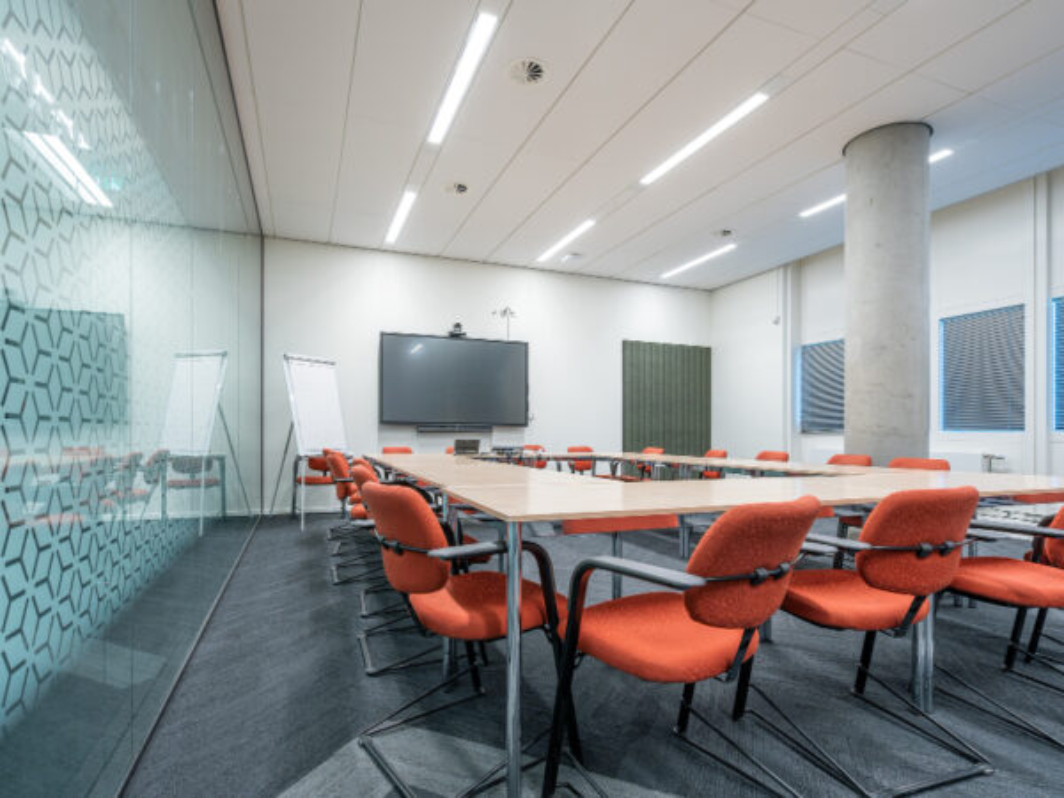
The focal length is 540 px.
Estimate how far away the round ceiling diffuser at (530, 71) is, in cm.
358.0
